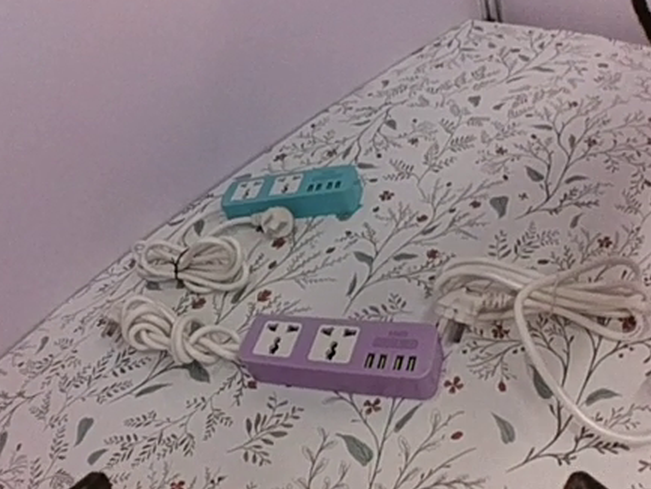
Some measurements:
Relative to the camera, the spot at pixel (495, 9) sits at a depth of 89.4 centimetres.
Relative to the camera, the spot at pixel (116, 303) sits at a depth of 55.6 centimetres.
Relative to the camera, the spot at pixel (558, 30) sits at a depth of 75.2 centimetres.
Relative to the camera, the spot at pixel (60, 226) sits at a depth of 55.8 centimetres.
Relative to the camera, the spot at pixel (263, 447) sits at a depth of 36.8 centimetres.
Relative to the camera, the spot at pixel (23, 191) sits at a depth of 51.5 centimetres.
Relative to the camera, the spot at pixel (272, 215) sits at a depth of 54.2 centimetres.
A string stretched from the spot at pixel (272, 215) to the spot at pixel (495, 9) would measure 67.5 centimetres.
